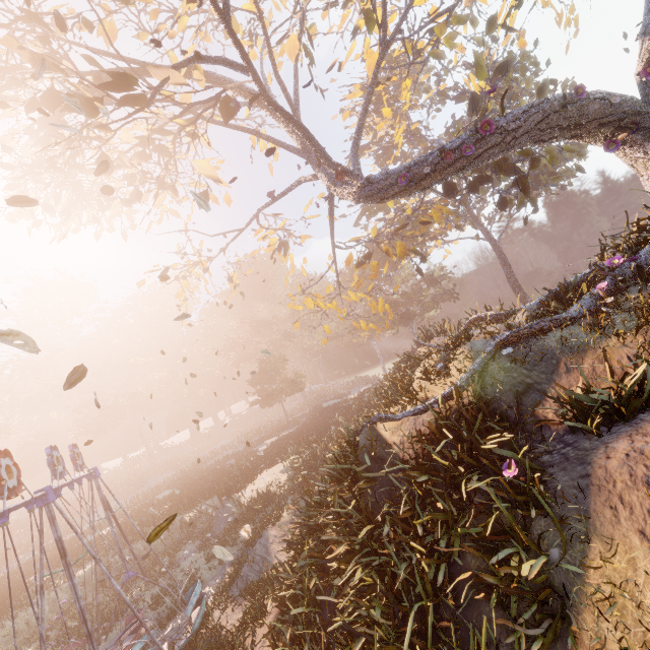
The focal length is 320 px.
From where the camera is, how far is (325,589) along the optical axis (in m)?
8.65

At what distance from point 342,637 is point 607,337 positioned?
8406 mm

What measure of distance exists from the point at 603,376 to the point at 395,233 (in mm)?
13994

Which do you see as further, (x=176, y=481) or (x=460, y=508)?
(x=176, y=481)

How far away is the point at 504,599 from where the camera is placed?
189 inches

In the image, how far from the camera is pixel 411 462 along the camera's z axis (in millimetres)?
6812

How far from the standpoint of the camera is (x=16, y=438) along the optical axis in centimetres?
7169

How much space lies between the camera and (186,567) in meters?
15.9

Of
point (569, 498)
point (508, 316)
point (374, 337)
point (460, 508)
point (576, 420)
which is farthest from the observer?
point (374, 337)

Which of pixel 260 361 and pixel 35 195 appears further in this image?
pixel 260 361

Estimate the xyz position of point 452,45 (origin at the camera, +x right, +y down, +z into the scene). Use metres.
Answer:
(5.11, -11.23, 13.04)

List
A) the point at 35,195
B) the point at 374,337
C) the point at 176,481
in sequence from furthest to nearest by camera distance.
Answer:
the point at 374,337 > the point at 176,481 > the point at 35,195

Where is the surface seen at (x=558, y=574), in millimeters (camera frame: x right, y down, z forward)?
(3295, 3524, 4594)

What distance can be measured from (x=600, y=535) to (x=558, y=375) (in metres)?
3.42

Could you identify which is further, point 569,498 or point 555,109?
point 555,109

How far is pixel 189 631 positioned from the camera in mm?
10180

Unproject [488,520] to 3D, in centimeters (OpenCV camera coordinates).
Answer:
(267, 321, 533)

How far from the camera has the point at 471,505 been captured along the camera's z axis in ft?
20.3

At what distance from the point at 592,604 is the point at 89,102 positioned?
14.1 meters

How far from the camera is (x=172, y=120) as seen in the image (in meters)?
10.1

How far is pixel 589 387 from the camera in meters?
5.75

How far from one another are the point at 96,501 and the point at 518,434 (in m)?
55.4

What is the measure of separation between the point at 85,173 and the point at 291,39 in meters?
12.7
